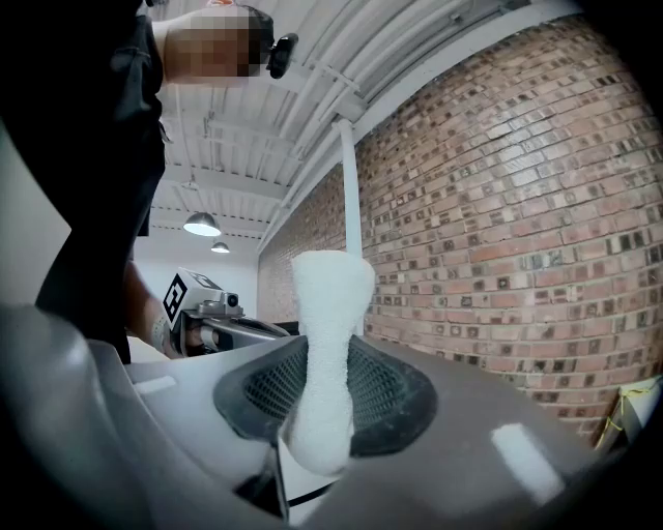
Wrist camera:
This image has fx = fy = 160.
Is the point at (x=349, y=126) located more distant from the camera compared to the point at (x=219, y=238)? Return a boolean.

false

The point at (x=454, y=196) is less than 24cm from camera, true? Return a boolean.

false

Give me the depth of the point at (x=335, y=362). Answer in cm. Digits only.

9.8

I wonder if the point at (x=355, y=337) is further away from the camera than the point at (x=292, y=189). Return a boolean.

false

